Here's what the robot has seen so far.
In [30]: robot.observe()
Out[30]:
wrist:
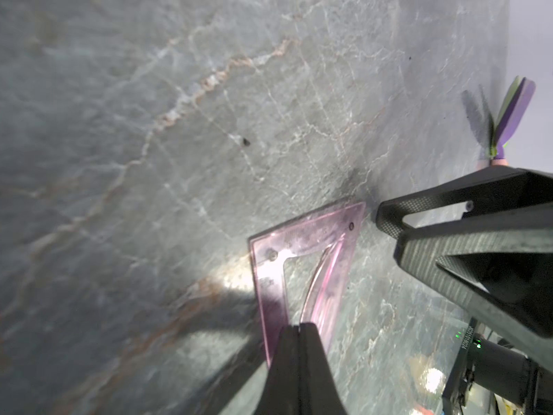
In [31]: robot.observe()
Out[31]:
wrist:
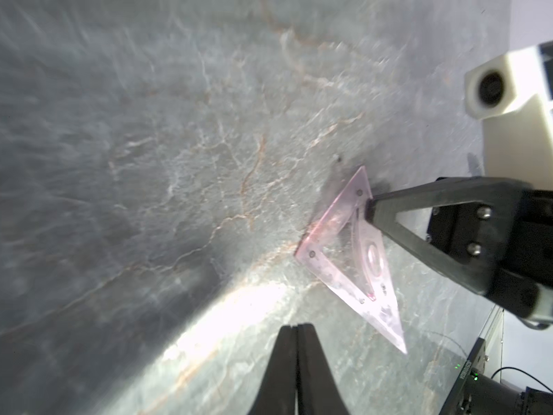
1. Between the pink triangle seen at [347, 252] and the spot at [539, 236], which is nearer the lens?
the spot at [539, 236]
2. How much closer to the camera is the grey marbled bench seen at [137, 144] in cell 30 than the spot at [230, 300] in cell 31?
5.2cm
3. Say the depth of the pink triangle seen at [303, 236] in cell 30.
approx. 10.2cm
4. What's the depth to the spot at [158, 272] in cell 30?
approx. 6.9cm
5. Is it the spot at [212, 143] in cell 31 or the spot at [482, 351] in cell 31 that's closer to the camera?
the spot at [212, 143] in cell 31
